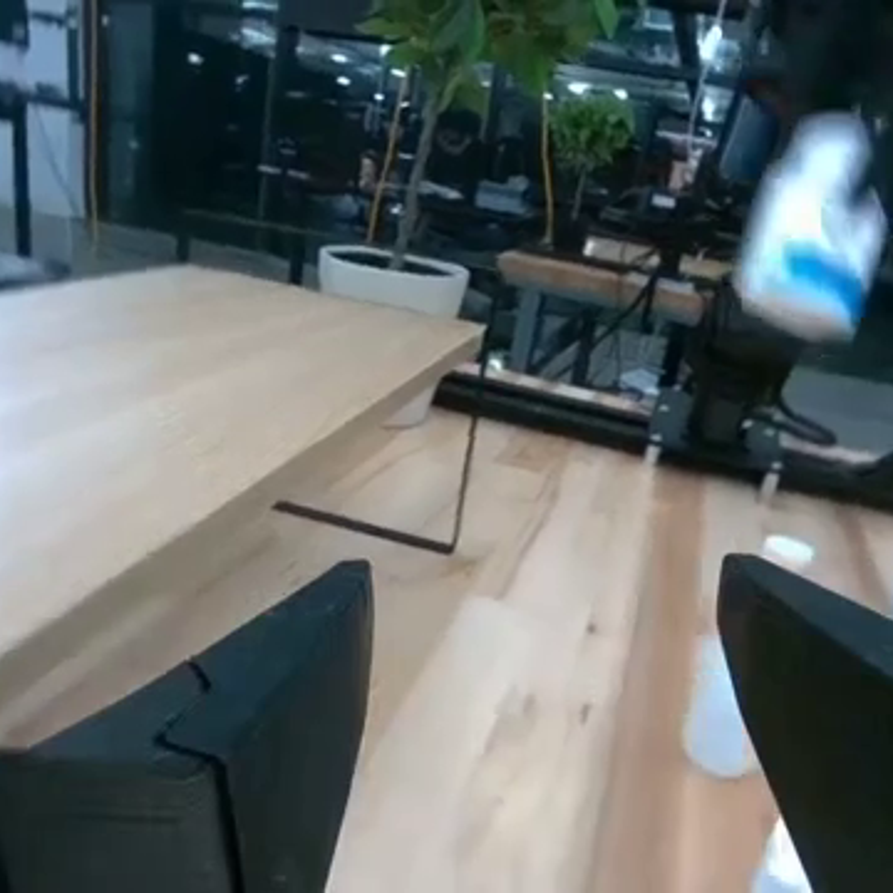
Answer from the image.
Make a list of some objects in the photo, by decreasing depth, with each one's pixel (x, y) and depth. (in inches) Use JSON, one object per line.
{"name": "potted green plant", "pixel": [589, 130], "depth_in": 109.8}
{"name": "white plant pot", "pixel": [440, 293], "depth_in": 26.4}

